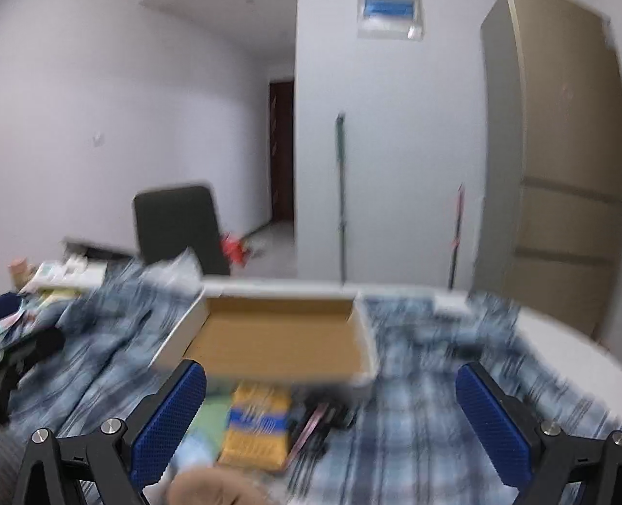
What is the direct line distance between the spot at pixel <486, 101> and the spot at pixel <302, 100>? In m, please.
0.91

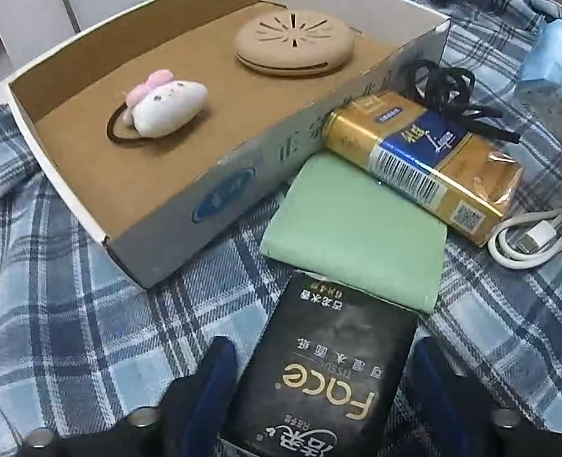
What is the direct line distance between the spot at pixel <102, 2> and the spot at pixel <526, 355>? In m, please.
1.42

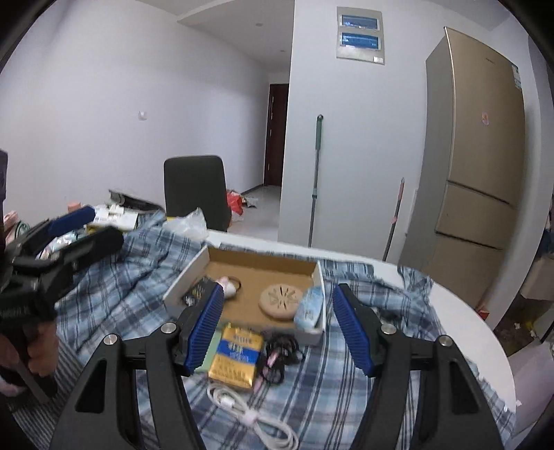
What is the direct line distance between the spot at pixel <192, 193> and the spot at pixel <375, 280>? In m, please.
1.05

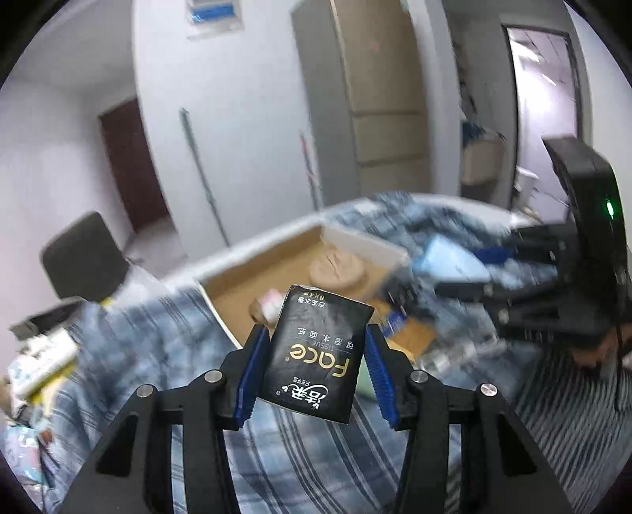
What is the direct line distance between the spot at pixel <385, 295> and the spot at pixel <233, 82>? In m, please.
1.39

